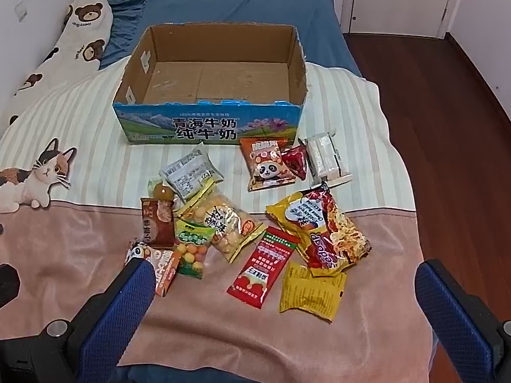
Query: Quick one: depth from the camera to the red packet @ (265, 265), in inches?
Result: 18.1 in from the camera.
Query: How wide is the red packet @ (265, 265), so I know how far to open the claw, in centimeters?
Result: I'd say 5.1 cm.
